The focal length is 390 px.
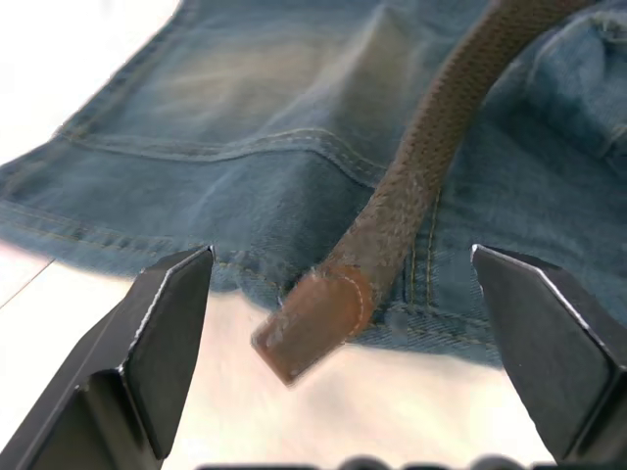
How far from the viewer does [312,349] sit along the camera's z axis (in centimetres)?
10.9

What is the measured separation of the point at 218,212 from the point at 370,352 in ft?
0.286

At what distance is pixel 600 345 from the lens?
6.0 cm

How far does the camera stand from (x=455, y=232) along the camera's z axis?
137 mm

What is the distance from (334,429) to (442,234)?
0.075m

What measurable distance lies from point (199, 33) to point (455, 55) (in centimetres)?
19.7

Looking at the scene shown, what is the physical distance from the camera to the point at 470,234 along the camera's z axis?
0.447ft

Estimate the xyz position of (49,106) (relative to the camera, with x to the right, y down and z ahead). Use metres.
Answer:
(-0.184, -0.089, 0.267)

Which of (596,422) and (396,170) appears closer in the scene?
(596,422)

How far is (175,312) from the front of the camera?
0.247 ft

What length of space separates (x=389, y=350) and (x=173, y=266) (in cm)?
7.9

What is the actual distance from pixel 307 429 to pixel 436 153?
4.18 inches

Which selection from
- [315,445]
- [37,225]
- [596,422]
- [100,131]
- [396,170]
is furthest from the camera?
[100,131]

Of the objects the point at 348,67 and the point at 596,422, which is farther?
the point at 348,67

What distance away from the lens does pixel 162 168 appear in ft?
0.654

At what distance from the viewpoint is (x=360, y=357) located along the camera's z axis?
12.8 cm

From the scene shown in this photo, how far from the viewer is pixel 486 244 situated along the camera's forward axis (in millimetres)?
133

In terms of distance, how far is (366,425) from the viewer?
117mm

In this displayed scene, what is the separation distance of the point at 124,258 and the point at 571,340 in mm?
159

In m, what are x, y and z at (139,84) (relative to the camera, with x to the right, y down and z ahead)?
(-0.116, -0.100, 0.257)

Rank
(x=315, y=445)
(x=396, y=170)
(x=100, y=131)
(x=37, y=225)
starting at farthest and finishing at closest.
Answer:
1. (x=100, y=131)
2. (x=37, y=225)
3. (x=396, y=170)
4. (x=315, y=445)

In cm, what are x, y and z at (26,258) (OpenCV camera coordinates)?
(-13.3, 1.1, 17.7)

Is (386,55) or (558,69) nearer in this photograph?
(558,69)
